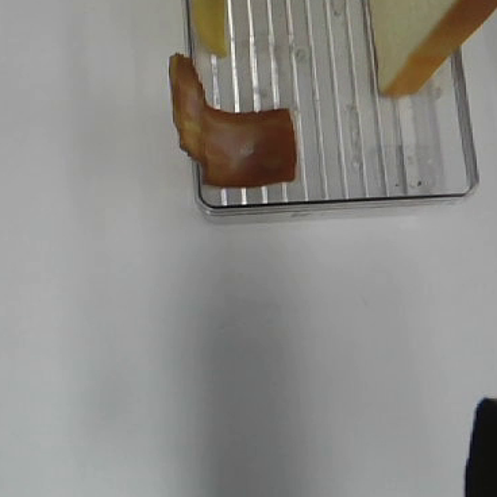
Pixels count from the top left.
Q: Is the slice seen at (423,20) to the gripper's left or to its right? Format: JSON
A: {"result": "right"}
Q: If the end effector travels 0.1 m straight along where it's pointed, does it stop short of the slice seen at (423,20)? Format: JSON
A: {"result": true}
